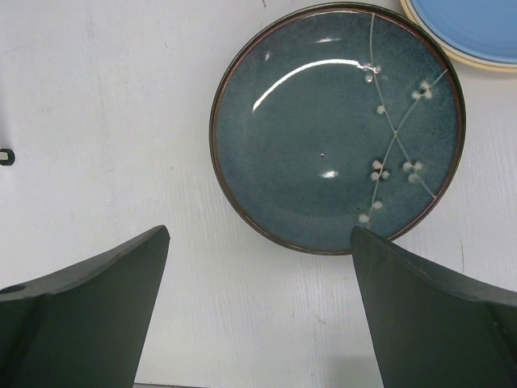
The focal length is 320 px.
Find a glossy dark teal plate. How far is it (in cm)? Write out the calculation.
Location: (338, 120)
Endpoints: (214, 167), (459, 87)
Apparent size = sqrt((459 - 214)^2 + (167 - 87)^2) = 258 px
Real size ≈ 21.8 cm
Depth = focal length * real size / apparent size = 320 * 21.8 / 258 = 27.0 cm
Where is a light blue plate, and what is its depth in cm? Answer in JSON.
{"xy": [478, 27], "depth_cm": 25.6}
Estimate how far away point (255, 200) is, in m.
0.303
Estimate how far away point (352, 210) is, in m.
0.287
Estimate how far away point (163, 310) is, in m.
0.374
